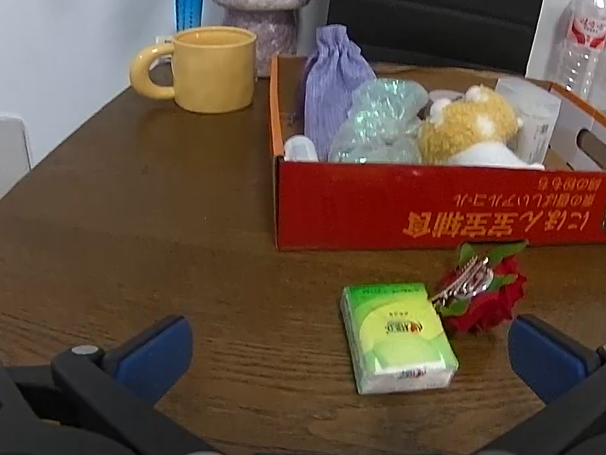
Query: Which of the red cardboard box near [473, 210] and the metal clip near [476, 286] is at the greater distance from the camera? Tell me briefly.
Result: Looks like the red cardboard box.
Query: What's nearer the camera in this picture, the yellow plush toy near [473, 130] or the lilac pouch near [333, 90]? Tell me briefly.
Result: The yellow plush toy.
Query: How far away from the viewer does the green tissue packet near [399, 336] sit? Tell me briefly.
Result: Around 25.4 cm.
Query: Which one is farther, camera-wise: the brown wooden table near [123, 216] or the iridescent bag near [379, 130]? Answer in a sentence.
Result: The farther one is the iridescent bag.
